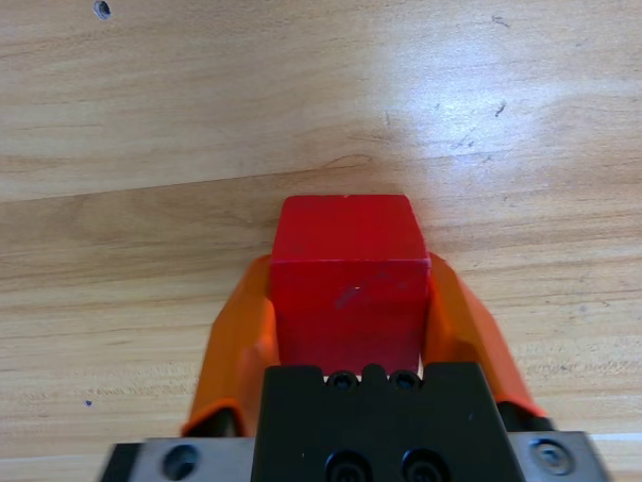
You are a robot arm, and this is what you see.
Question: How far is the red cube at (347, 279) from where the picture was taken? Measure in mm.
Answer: 105 mm

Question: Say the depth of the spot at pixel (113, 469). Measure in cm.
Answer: 7.2 cm

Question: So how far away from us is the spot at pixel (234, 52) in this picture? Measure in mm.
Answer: 118 mm

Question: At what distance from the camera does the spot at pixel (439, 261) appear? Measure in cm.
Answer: 12.7 cm

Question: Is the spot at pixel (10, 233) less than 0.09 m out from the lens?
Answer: no

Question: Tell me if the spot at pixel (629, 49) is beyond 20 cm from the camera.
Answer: no

